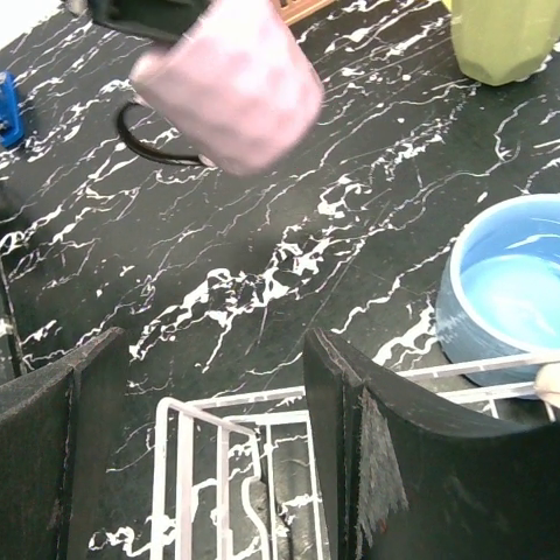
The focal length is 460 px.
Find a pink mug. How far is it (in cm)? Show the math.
Location: (236, 84)
Endpoints: (176, 43), (269, 166)
Span in pixels = sqrt((269 - 176)**2 + (166 - 43)**2) = 154 px
Actual span ~ 8.5 cm
Depth = focal length * actual span / span in pixels = 460 * 8.5 / 154 = 25.4 cm
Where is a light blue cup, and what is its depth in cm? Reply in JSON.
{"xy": [526, 285], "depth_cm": 30.3}
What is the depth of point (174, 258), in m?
0.42
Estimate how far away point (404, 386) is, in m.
0.09
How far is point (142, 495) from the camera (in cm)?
34.5
